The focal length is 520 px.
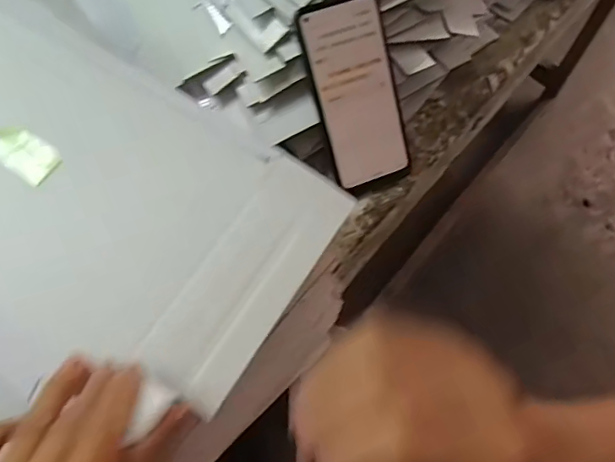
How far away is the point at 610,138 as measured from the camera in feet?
4.353

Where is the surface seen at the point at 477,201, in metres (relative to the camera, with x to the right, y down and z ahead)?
(0.423, -0.072, 1.280)

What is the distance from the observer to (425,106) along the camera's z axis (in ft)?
1.724

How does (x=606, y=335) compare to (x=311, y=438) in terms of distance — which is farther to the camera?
(x=606, y=335)

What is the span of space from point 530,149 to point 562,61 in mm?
213

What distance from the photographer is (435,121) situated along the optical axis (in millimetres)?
516

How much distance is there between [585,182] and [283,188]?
1.137 meters

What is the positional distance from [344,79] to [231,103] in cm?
10.8

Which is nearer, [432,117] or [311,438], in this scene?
[311,438]

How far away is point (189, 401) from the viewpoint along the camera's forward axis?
29.1cm

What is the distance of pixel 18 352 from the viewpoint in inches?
12.60

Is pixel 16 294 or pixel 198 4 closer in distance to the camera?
pixel 16 294

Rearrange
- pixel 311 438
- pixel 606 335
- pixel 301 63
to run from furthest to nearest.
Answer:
pixel 606 335 > pixel 301 63 > pixel 311 438

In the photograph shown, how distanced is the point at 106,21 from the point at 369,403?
501 millimetres

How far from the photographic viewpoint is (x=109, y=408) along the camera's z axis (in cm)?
25.4

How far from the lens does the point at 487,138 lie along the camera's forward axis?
1.287m

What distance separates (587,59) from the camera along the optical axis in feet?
4.526

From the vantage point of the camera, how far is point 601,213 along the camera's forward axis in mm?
1220

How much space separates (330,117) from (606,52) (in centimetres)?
124.2

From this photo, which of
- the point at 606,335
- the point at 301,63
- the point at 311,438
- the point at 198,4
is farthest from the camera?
the point at 606,335

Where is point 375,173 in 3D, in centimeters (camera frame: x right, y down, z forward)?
(6.2, -5.1, 47.0)

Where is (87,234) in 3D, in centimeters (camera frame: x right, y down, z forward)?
(-15.7, 0.3, 37.5)

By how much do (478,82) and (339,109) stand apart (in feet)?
0.573
